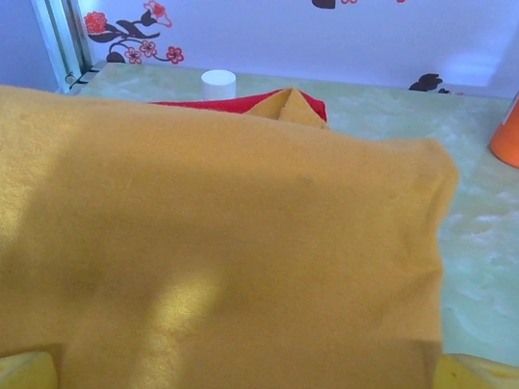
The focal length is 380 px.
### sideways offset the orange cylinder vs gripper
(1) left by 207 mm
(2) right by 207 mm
2

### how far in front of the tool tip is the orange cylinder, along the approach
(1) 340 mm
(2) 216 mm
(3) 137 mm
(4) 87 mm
2

